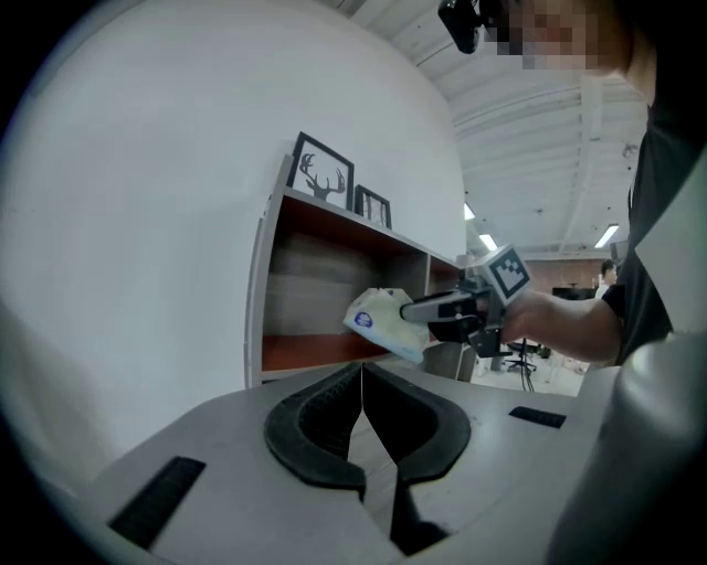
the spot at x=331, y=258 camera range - 35.5 centimetres
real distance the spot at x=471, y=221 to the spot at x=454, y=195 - 324.5 centimetres
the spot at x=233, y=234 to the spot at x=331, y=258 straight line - 19.5 centimetres
